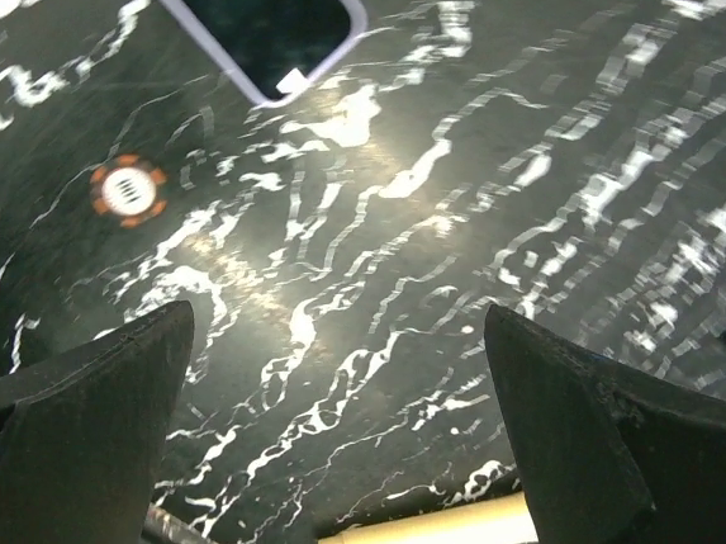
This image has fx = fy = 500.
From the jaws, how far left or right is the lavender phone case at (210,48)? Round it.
left 7 centimetres

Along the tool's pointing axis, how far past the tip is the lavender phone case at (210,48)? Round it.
18 centimetres

